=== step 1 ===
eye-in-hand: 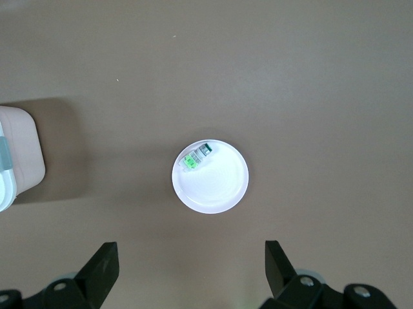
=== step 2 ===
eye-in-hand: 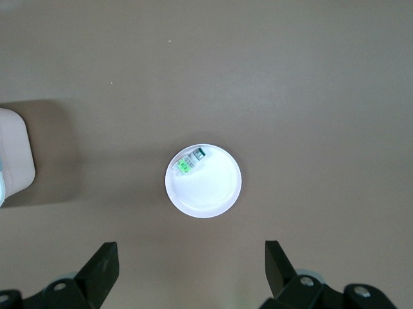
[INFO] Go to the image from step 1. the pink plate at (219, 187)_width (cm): 18.6
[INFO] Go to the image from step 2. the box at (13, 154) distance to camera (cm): 53.4
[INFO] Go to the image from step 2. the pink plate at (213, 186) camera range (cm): 62.2
